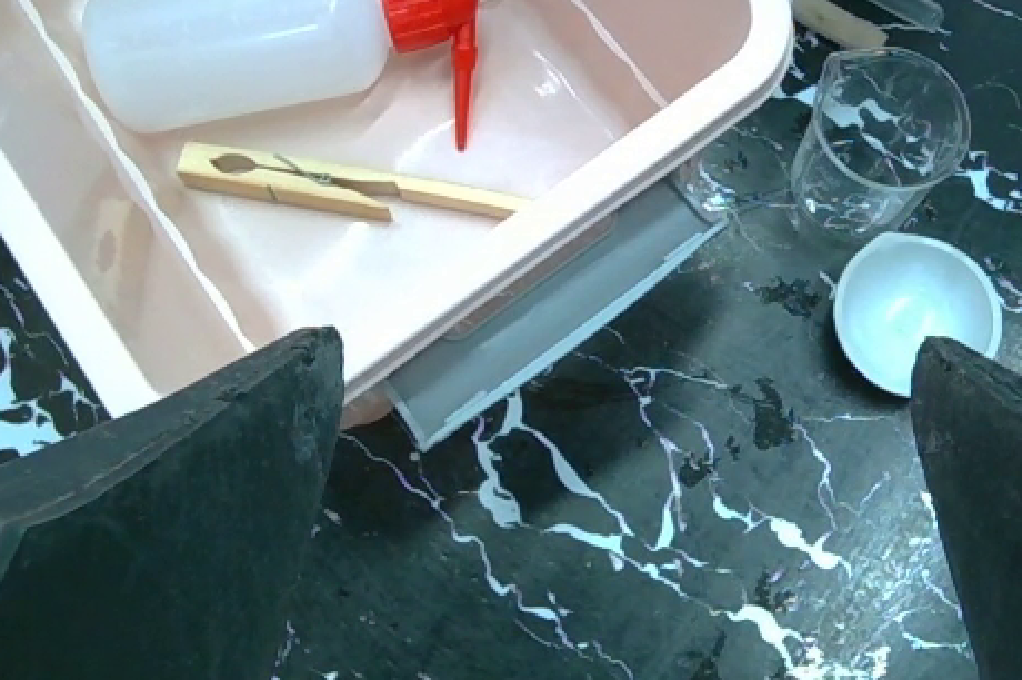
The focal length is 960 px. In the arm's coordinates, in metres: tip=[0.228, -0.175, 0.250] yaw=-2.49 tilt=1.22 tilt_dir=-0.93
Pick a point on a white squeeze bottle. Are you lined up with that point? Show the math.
White squeeze bottle: pixel (258, 36)
Spot straight below the gripper: (608, 488)
Error right in the image ≈ -0.139 m
Error up in the image ≈ 0.165 m
Image right, in the arm's axes = (cos(yaw), sin(yaw)) = (cos(-2.49), sin(-2.49)) = (-0.795, -0.606)
Image up, in the arm's axes = (-sin(yaw), cos(yaw)) = (0.606, -0.795)
Move = error right × image right + error up × image up = -0.139 × (-0.795, -0.606) + 0.165 × (0.606, -0.795) = (0.210, -0.047) m
Goal = tip + move = (0.228, -0.175) + (0.210, -0.047) = (0.438, -0.222) m
Length of the move = √(0.210² + (-0.047)²) = 0.215 m
Lined up (within 0.02 m)? 0.215 ≥ 0.02, so no
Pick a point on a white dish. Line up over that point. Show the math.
White dish: pixel (914, 287)
Spot straight below the gripper: (608, 488)
Error right in the image ≈ 0.121 m
Error up in the image ≈ 0.076 m
Image right, in the arm's axes = (cos(yaw), sin(yaw)) = (cos(-2.49), sin(-2.49)) = (-0.795, -0.606)
Image up, in the arm's axes = (-sin(yaw), cos(yaw)) = (0.606, -0.795)
Move = error right × image right + error up × image up = 0.121 × (-0.795, -0.606) + 0.076 × (0.606, -0.795) = (-0.050, -0.134) m
Goal = tip + move = (0.228, -0.175) + (-0.050, -0.134) = (0.178, -0.309) m
Length of the move = √((-0.050)² + (-0.134)²) = 0.143 m
Lined up to begin with (within 0.02 m)? 0.143 ≥ 0.02, so no
